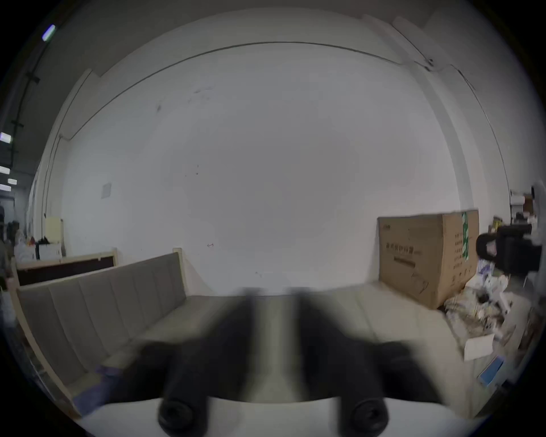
In this picture, how far from the camera is the point at <248, 85> in centimetres? Leave out the unit.
112.6
I want to know how far the point at <140, 159> is from the camera. Measure in centimetres. Leave out the unit.
115.7
Please tell me the depth of the point at <277, 96> as seen from the camera. Measure in centimetres. Leave out the unit.
110.9
Along the viewing direction, how far away is the point at <267, 183> in centimetres? Leave out the unit.
109.7
What distance is there between the point at <277, 96> and the point at <248, 85> in centimetres? Leave out the unit.
31.4
